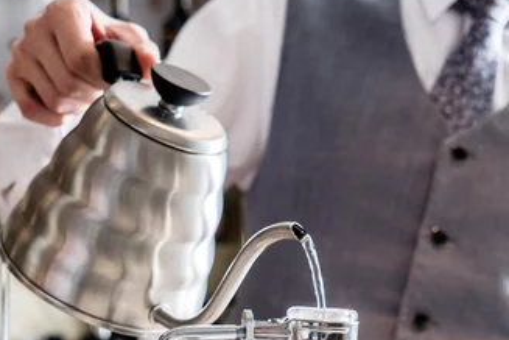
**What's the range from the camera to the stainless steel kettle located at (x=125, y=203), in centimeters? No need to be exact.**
about 125 centimeters

